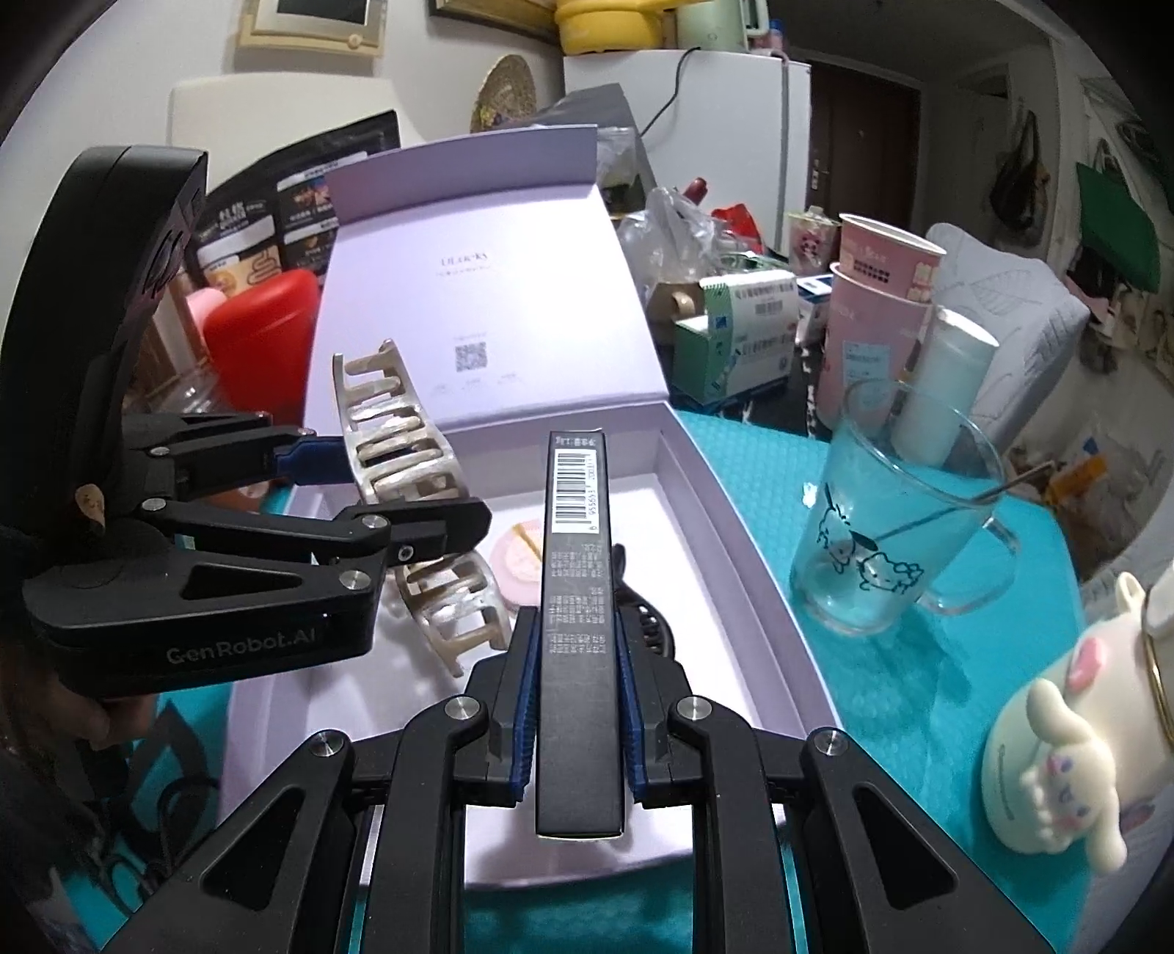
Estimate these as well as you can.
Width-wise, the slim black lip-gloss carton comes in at 1.7 centimeters.
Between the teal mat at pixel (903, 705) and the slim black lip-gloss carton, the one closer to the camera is the slim black lip-gloss carton.
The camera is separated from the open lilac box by 18.7 centimeters.
